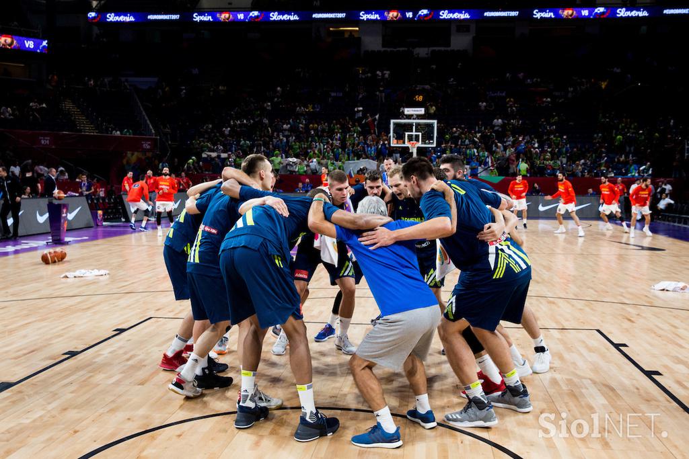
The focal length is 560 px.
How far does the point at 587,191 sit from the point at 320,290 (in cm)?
1963

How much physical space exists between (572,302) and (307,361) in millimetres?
5787

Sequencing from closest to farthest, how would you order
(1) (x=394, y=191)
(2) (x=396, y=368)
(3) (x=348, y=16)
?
1. (2) (x=396, y=368)
2. (1) (x=394, y=191)
3. (3) (x=348, y=16)

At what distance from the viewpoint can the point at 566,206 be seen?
17.7 meters

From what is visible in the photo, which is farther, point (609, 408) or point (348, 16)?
point (348, 16)

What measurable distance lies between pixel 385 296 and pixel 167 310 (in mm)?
4992

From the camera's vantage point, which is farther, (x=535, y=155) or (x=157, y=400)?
(x=535, y=155)

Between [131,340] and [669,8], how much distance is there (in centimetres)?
3993

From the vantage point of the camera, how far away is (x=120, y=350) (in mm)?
5934

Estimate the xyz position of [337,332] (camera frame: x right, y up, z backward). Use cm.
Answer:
(-8, -123, -669)

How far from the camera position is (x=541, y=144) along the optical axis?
98.1ft

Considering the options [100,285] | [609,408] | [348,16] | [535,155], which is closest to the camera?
[609,408]

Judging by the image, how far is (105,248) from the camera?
46.9 feet

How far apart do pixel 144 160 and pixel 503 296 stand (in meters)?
28.6

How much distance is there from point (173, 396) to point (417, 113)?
20777 mm

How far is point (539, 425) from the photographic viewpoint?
13.5ft

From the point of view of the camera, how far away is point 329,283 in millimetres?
10203

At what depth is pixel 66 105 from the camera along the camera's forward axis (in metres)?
31.8

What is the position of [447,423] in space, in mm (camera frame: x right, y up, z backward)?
(760, -1435, -4176)

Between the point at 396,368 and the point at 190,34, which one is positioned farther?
the point at 190,34

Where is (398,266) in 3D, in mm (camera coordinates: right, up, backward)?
(364, -249, -3793)

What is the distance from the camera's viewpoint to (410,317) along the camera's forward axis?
3.66m

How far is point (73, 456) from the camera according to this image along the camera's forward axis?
361 cm
